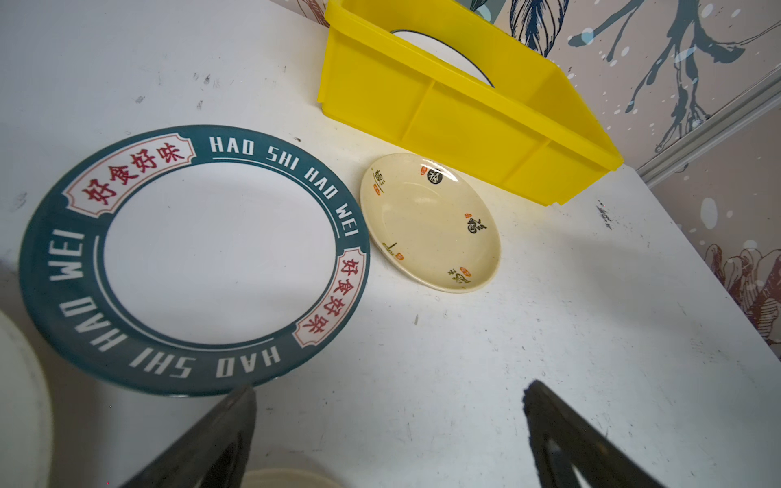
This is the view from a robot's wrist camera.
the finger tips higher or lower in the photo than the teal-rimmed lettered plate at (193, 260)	lower
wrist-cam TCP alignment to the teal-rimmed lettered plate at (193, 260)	left: 11.9 centimeters / up: 0.0 centimeters
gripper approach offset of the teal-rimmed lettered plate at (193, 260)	8.6 centimeters
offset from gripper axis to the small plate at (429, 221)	right: 4.5 centimeters / down: 2.4 centimeters
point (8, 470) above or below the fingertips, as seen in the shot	below
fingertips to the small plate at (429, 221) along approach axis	19.7 centimeters
